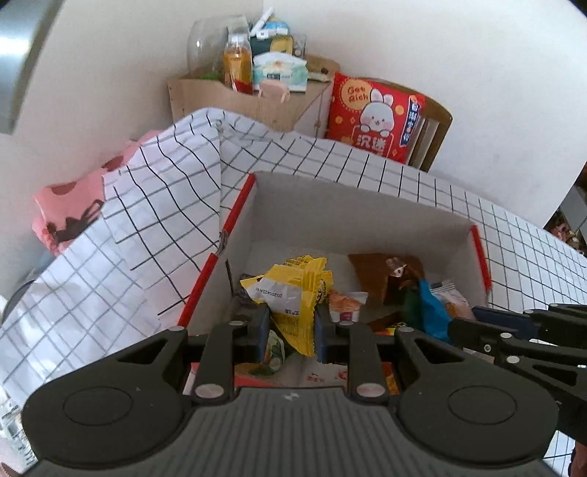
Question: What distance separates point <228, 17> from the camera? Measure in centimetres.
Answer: about 52.2cm

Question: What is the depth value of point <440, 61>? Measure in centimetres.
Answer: about 74.9cm

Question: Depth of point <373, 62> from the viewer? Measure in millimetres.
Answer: about 860mm

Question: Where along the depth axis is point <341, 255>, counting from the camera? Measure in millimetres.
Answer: about 359mm

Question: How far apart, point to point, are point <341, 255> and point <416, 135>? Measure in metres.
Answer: about 0.838m

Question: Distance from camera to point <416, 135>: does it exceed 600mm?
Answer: yes

